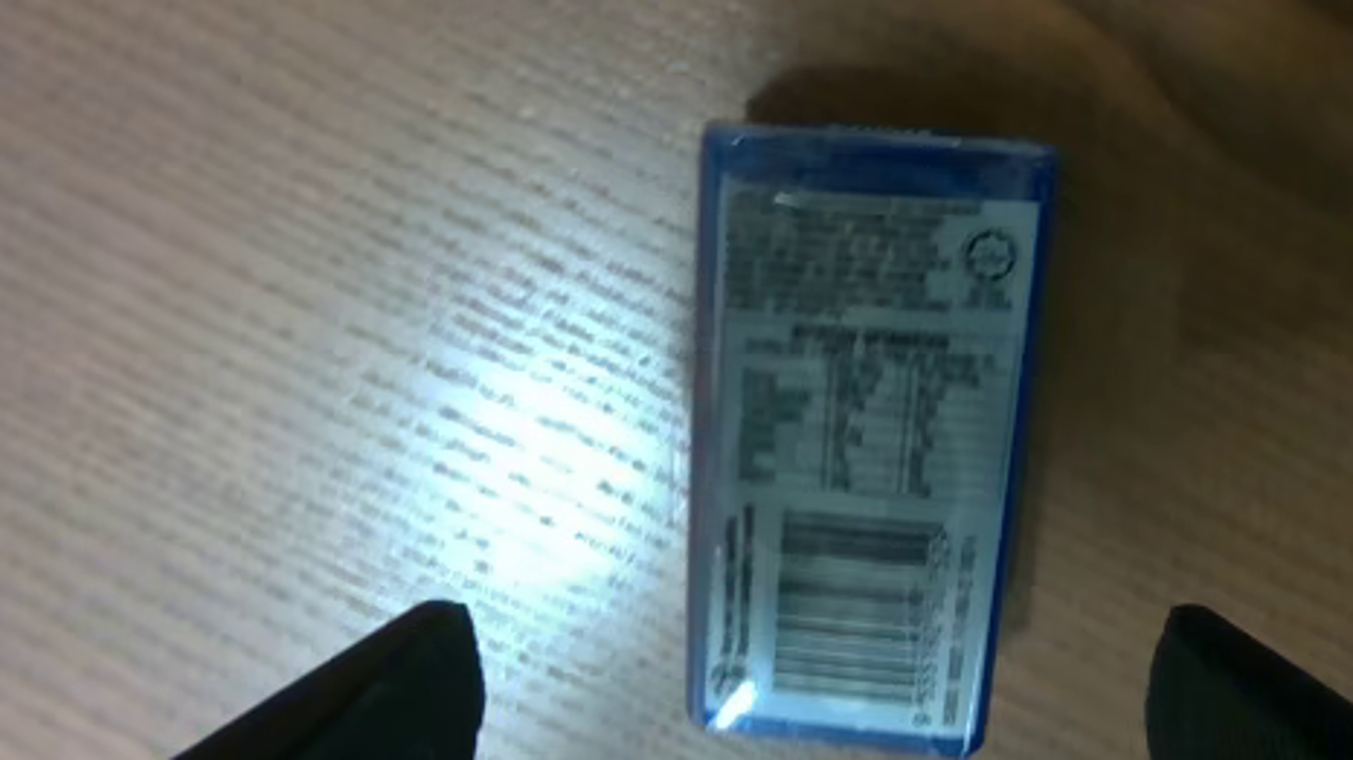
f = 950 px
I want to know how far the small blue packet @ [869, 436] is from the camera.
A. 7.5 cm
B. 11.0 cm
B. 11.0 cm

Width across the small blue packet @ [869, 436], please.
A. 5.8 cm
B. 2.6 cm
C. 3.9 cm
C. 3.9 cm

